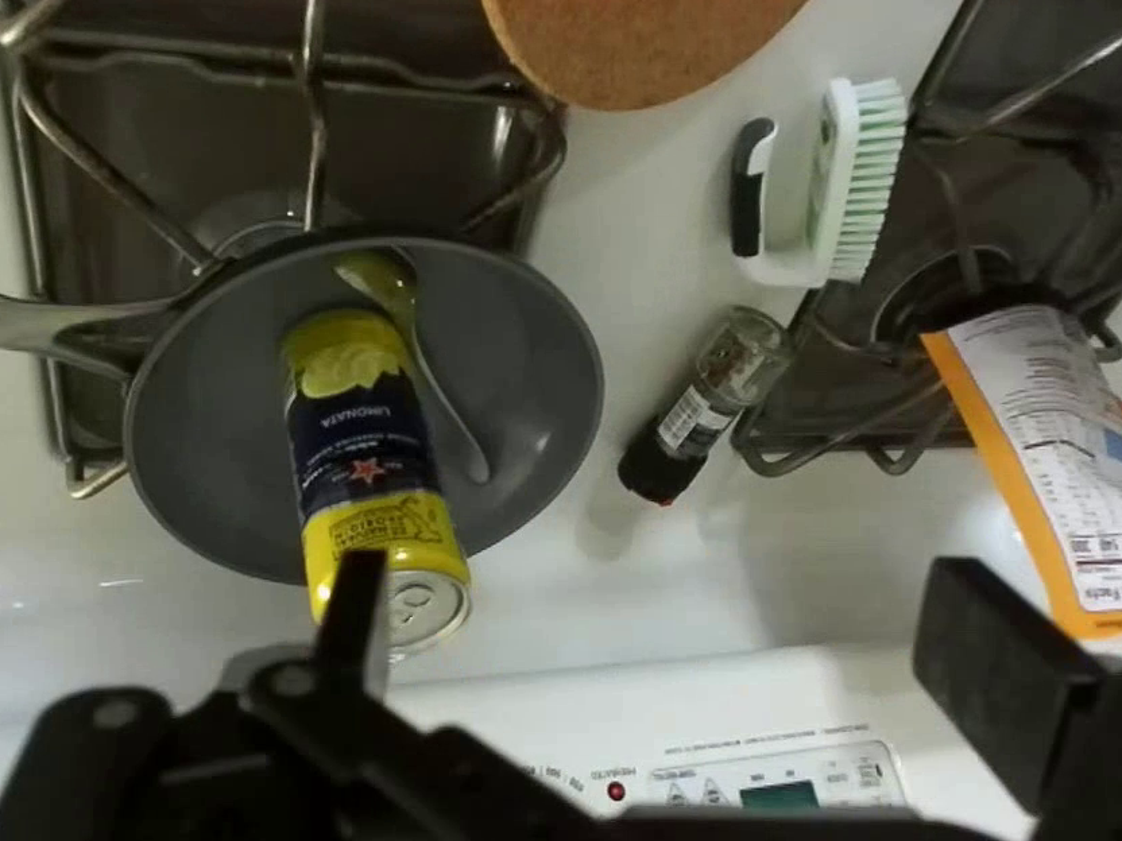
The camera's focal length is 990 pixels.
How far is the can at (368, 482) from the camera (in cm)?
36.1
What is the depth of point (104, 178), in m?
0.39
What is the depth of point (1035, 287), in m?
0.51
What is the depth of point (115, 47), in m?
0.36
